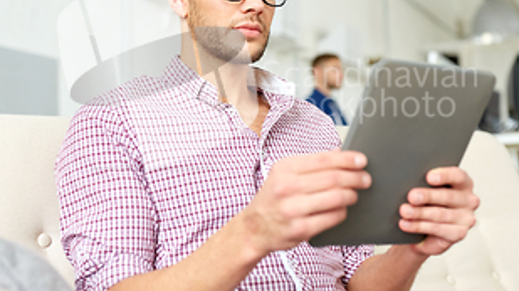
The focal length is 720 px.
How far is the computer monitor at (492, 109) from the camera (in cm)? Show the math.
Edge pixels: (498, 92), (482, 130)
Real size ≈ 24.7 cm
Apparent size = √((498 − 482)² + (130 − 92)²) = 41 px
Depth = focal length × real size ÷ apparent size = 720 × 24.7 ÷ 41 = 433.8 cm
